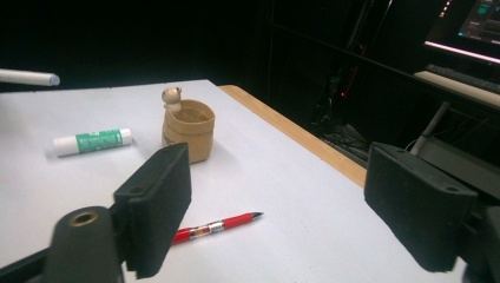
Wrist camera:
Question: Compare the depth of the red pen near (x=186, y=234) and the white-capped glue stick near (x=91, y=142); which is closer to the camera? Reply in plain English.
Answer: Between the red pen near (x=186, y=234) and the white-capped glue stick near (x=91, y=142), the one closer to the camera is the red pen.

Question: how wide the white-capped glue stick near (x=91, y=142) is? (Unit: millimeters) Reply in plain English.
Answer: In reality, the white-capped glue stick near (x=91, y=142) is 27 mm wide.

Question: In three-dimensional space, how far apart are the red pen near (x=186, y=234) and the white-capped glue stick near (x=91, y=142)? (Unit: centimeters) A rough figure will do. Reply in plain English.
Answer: The vector from the red pen near (x=186, y=234) to the white-capped glue stick near (x=91, y=142) has a length of 20 cm.

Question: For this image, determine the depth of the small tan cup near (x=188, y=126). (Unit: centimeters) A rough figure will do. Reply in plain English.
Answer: The distance from the camera to the small tan cup near (x=188, y=126) is 35 cm.

